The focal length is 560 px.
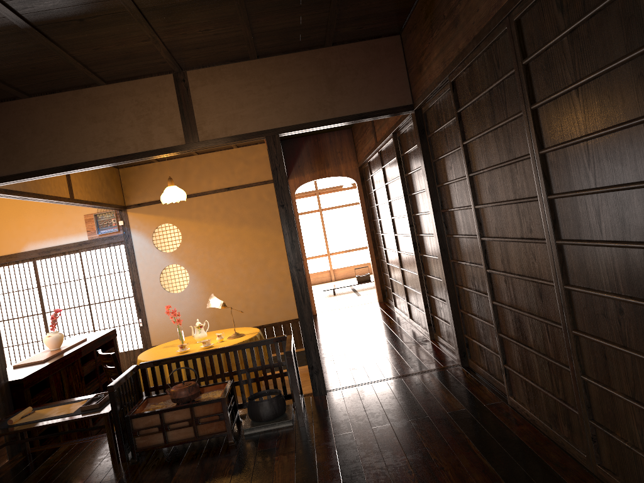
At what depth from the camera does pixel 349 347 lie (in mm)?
5630

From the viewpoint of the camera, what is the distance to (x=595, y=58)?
1851 mm

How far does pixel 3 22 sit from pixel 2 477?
2.89m

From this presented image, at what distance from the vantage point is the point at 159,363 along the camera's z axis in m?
4.13

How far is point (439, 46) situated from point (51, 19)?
2204mm

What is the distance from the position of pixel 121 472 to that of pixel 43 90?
271 centimetres

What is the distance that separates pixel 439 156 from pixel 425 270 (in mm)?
1504

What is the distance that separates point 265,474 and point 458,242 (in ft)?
6.68

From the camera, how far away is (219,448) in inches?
138

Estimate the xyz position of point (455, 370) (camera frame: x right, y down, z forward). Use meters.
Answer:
(1.01, 1.10, 4.20)

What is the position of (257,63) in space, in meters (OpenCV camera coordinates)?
(-0.49, -1.23, 4.23)

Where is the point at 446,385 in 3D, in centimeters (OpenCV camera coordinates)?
(87, 112, 391)

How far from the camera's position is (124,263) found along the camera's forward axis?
35.6 feet

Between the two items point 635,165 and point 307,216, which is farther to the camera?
point 307,216

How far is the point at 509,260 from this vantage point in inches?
116

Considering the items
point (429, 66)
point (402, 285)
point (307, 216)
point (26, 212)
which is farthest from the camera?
point (307, 216)

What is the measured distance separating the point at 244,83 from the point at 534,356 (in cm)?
278

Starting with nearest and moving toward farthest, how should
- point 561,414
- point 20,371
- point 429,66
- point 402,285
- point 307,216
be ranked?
point 561,414, point 429,66, point 20,371, point 402,285, point 307,216

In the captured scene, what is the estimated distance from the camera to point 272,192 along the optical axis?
26.6ft

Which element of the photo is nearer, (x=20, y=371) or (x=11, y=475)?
(x=11, y=475)

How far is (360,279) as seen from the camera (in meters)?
10.2

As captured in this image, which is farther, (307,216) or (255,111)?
(307,216)

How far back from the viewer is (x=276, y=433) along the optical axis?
3.59 metres
